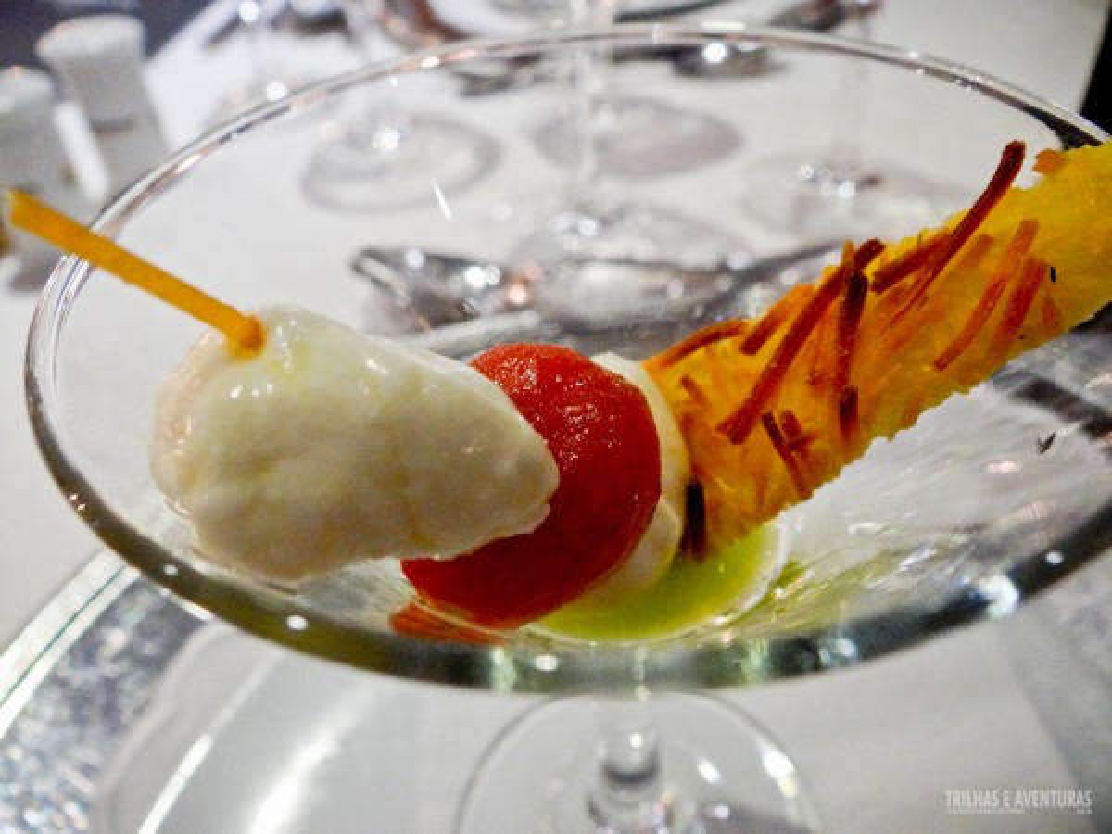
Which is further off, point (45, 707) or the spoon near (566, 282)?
The spoon near (566, 282) is the farther one.
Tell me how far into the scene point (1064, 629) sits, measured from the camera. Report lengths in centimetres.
34.0 centimetres or so.
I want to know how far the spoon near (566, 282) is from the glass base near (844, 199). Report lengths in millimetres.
That's roughly 92 millimetres.
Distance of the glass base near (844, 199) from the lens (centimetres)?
About 45.8 centimetres.
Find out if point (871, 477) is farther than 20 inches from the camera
no
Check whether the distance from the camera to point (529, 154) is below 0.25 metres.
no
